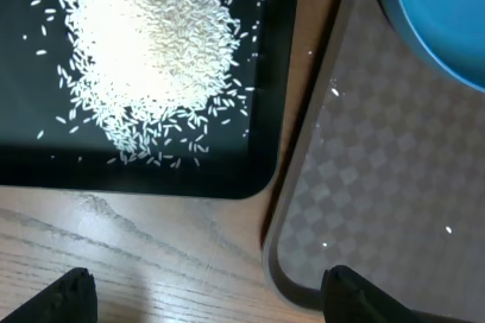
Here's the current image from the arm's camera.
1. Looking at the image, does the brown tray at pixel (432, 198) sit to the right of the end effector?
yes
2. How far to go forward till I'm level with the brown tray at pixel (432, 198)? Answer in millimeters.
~182mm
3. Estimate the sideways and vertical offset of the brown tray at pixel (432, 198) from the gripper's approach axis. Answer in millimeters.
right by 177mm and down by 92mm
